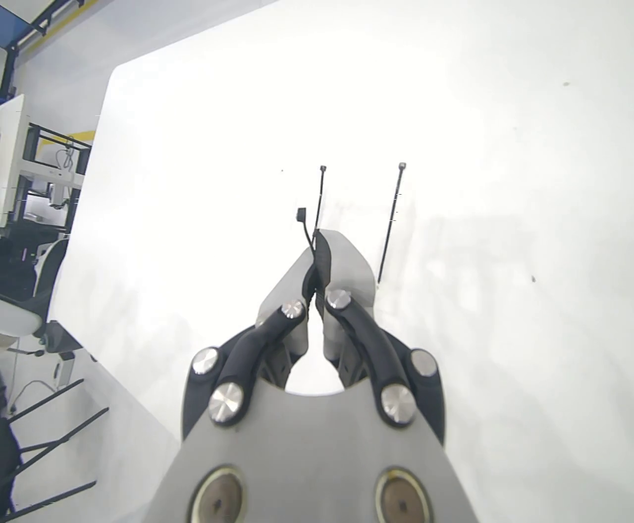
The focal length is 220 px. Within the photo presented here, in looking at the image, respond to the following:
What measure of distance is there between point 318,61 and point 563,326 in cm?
32.1

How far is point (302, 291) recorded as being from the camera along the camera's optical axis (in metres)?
0.087

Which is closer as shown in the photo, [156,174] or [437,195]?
[437,195]

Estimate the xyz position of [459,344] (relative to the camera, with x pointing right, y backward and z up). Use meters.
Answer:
(0.094, -0.163, -0.074)

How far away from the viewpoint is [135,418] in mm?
1527

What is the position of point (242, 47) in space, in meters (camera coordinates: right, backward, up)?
(-0.123, -0.301, 0.269)

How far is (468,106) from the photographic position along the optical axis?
6.85 inches

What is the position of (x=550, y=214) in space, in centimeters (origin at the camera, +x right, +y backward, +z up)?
(14.3, -14.5, 2.0)

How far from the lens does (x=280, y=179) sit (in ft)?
0.846

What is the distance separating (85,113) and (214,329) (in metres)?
2.963

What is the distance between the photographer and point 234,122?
0.300m

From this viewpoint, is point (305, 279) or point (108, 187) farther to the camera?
point (108, 187)

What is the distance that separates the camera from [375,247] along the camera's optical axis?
0.657 feet

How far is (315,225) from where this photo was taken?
0.749ft

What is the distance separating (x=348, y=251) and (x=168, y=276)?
1.163 ft

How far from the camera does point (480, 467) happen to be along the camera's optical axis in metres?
0.147

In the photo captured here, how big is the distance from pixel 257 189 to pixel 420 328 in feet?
0.765

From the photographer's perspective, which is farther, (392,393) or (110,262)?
(110,262)

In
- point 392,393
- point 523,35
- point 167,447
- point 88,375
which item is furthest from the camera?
point 88,375

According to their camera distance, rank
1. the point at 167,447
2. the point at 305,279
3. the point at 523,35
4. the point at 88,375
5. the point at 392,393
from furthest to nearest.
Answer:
the point at 88,375 > the point at 167,447 > the point at 523,35 > the point at 305,279 > the point at 392,393

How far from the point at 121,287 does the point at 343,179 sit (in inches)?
17.45

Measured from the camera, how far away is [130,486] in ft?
5.047

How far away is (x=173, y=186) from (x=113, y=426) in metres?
2.373
